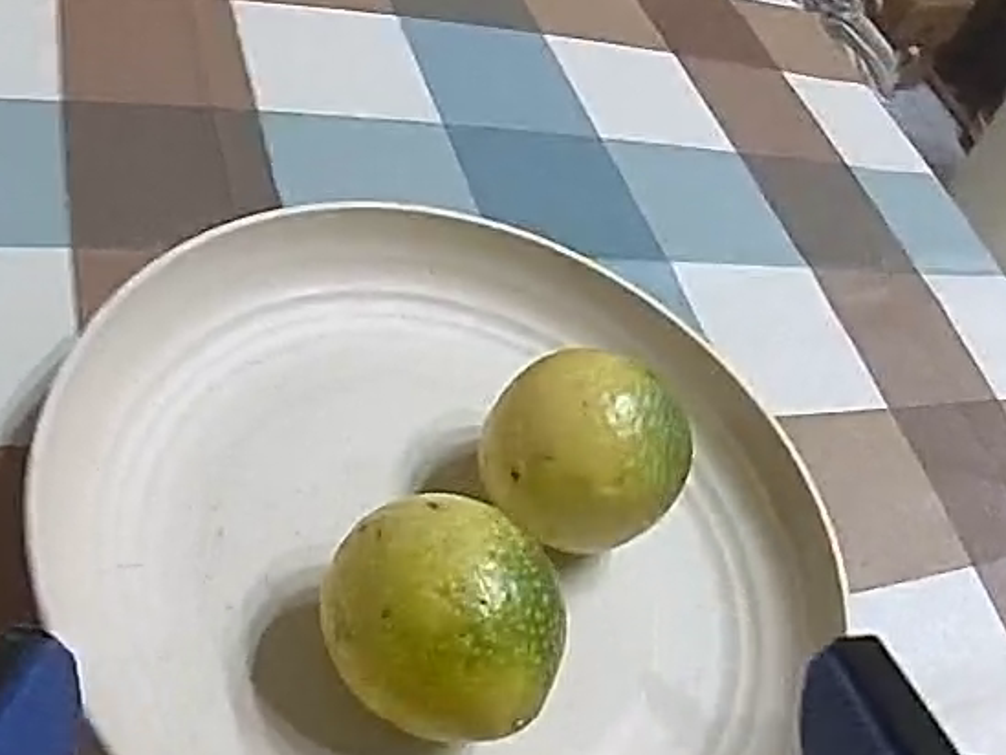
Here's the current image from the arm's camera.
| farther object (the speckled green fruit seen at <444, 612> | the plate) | the plate |
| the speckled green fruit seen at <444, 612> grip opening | 4.8 centimetres |
